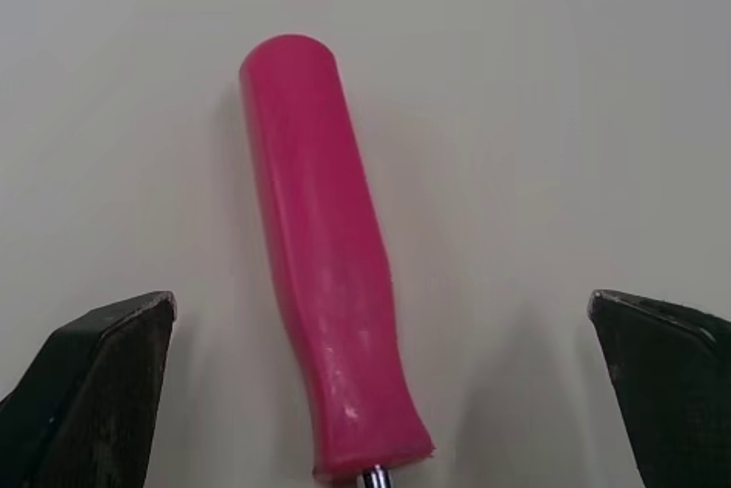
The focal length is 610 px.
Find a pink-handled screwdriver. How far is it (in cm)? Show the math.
Pixel: (333, 299)
Edges: (292, 340), (395, 318)
Size in the image = sqrt((395 - 292)^2 + (340 - 318)^2) = 105 px
True size: about 1.8 cm
Distance = focal length * true size / size in the image = 610 * 1.8 / 105 = 10.5 cm
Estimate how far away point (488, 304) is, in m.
0.121
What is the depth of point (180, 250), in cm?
12.2
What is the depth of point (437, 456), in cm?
10.5
